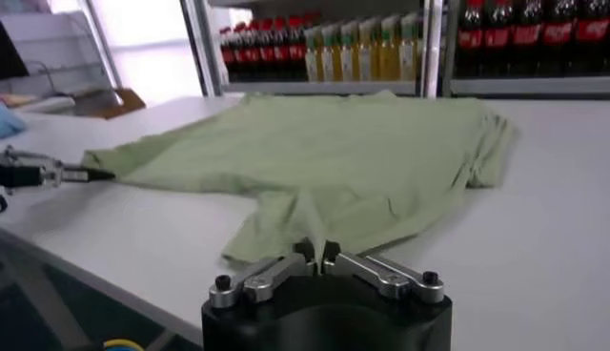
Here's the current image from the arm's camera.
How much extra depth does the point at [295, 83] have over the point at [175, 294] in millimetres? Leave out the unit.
1005

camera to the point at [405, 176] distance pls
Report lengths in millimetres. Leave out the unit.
361

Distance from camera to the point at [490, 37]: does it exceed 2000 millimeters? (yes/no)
No

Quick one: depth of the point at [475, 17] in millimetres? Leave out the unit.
915

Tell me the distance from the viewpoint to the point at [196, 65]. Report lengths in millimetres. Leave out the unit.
1367

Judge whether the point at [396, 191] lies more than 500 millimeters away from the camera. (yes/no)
No

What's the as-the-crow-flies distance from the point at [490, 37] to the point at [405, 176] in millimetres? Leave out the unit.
814

